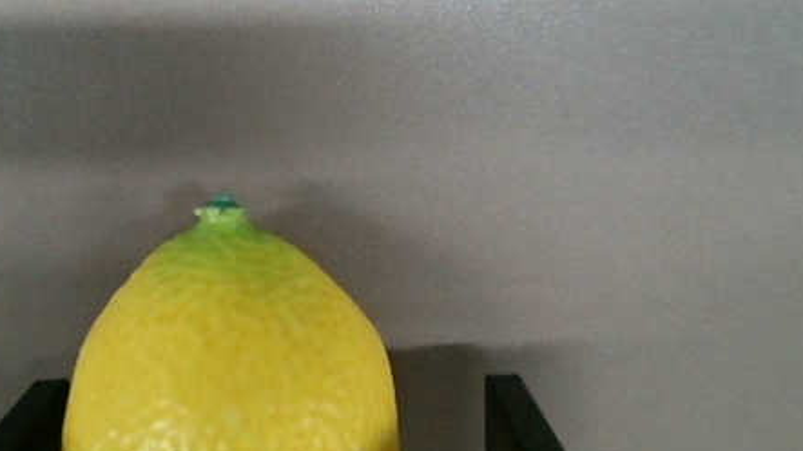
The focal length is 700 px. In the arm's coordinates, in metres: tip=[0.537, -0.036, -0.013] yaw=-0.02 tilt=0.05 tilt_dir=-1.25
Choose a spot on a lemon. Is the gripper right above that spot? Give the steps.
Lemon: pixel (234, 399)
Where the gripper would land: (280, 386)
Offset right in the image ≈ -0.005 m
Offset up in the image ≈ 0.031 m
Image right, in the arm's axes = (cos(yaw), sin(yaw)) = (cos(-0.02), sin(-0.02)) = (1.000, -0.020)
Image up, in the arm's axes = (-sin(yaw), cos(yaw)) = (0.020, 1.000)
Move = offset right · image right + offset up · image up = -0.005 · (1.000, -0.020) + 0.031 · (0.020, 1.000) = (-0.004, 0.031) m
Target = tip + move = (0.537, -0.036) + (-0.004, 0.031) = (0.533, -0.005) m
Length of the move = √((-0.004)² + 0.031²) = 0.031 m
Lined up (within 0.02 m)? 0.031 ≥ 0.02, so no
